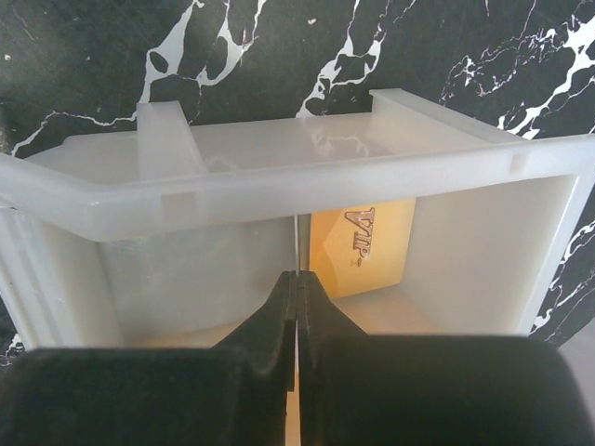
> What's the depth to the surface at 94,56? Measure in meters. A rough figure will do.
0.13 metres
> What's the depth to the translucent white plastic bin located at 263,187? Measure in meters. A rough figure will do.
0.09 metres
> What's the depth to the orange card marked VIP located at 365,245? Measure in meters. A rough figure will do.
0.20 metres
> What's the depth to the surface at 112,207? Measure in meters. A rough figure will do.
0.08 metres
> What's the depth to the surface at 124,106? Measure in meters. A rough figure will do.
0.14 metres
